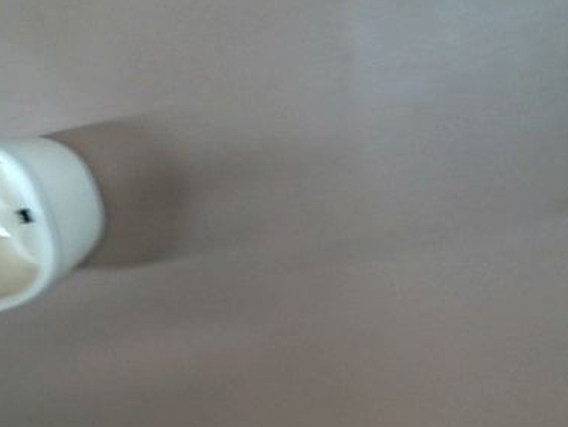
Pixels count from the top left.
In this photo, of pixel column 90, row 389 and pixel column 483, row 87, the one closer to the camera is pixel column 483, row 87.
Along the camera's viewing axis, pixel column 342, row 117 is 0.53 meters out.
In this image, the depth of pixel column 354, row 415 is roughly 0.60 meters.
